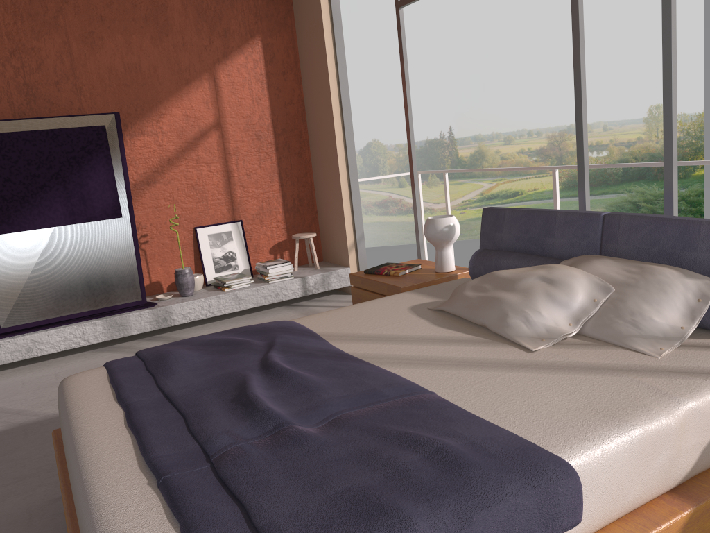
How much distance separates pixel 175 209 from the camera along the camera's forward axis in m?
5.18

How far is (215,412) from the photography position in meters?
1.94

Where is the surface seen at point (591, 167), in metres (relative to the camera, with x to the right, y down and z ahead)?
(1.64, -0.69, 4.27)

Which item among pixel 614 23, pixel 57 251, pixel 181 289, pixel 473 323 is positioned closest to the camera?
pixel 473 323

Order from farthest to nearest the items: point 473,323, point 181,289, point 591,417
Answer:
point 181,289 > point 473,323 > point 591,417

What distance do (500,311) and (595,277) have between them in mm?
401

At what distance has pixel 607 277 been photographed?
2.48 metres

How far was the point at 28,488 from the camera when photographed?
9.32 ft

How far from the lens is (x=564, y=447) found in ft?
5.20

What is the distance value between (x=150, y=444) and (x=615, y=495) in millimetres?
1294

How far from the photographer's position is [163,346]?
2759 mm

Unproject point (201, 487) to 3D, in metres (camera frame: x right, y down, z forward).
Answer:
(-0.38, 0.55, 1.53)

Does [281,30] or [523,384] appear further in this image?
[281,30]

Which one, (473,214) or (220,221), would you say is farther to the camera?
(473,214)

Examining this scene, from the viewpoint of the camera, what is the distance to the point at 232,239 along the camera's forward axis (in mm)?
5811

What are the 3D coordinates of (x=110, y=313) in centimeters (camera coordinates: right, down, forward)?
(-197, 38, 496)

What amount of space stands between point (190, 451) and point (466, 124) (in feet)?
69.3

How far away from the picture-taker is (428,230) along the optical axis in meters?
3.72

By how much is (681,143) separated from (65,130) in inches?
818

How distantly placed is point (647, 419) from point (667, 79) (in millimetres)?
1918

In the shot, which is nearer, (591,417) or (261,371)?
(591,417)

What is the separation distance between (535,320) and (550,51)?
67.5 feet

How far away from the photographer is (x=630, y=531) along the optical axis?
162 centimetres
